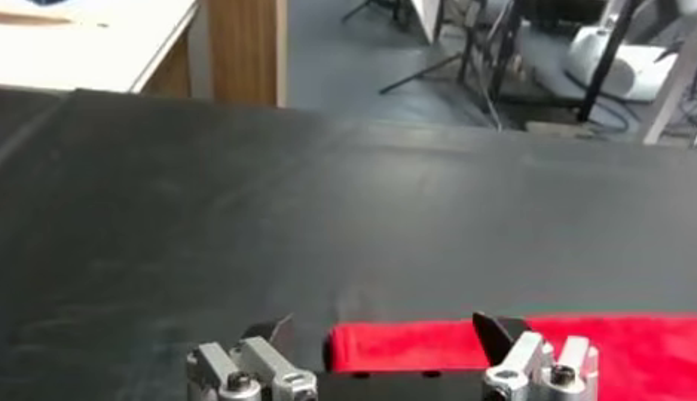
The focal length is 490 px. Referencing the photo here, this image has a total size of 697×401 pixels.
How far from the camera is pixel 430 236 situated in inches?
13.11

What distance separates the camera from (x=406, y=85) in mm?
2481

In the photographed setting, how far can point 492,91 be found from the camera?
2.209 metres

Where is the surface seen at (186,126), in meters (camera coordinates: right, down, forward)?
(-0.133, -0.060, 0.409)

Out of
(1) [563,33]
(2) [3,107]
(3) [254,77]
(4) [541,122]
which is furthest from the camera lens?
(1) [563,33]

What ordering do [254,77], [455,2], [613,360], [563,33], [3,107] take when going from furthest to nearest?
[563,33] > [455,2] > [254,77] > [3,107] > [613,360]

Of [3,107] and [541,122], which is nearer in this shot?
[3,107]

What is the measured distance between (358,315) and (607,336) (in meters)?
0.145

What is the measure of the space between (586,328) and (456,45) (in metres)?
2.974

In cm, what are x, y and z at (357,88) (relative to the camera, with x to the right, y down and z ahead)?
(4.6, -54.5, 239.6)

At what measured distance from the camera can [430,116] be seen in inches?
87.92

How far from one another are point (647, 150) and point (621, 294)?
223 mm

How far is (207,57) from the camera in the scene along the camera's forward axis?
991 mm

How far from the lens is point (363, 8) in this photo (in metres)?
3.416

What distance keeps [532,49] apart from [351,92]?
4.837ft

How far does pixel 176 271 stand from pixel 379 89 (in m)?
2.212

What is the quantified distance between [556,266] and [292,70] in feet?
7.621

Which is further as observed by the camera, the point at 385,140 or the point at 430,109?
the point at 430,109

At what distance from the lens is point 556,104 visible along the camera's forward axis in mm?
2394

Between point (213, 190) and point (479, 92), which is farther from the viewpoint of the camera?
point (479, 92)

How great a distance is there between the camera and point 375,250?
0.316 meters

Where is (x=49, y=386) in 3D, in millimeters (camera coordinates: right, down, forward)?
(-135, 85, 223)

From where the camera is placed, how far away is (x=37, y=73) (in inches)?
18.35
